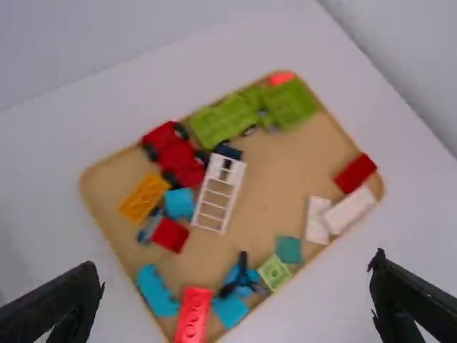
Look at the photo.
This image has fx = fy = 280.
lateral gap from the jaws to the red block at x=362, y=167 - right 0.194 m
remaining fingertip advance to the red block at x=362, y=167 - 0.314 m
